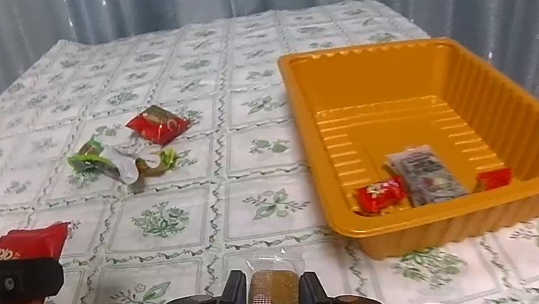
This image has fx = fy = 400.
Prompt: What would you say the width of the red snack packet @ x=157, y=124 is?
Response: 0.038 m.

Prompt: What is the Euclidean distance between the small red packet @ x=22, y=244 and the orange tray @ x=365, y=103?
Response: 0.375 m.

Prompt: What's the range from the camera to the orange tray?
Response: 0.436 m.

